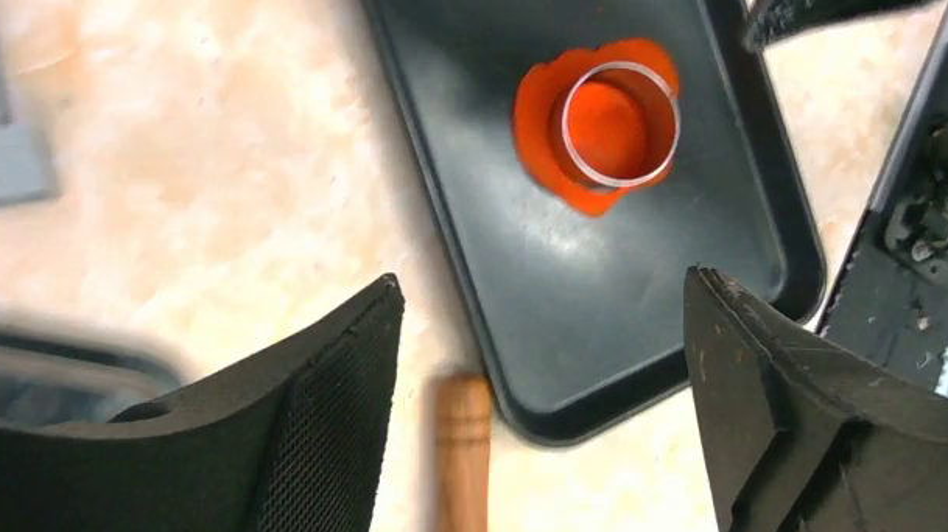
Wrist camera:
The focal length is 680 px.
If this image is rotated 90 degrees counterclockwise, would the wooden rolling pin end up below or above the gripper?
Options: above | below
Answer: below
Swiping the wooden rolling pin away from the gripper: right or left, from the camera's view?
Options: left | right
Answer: left
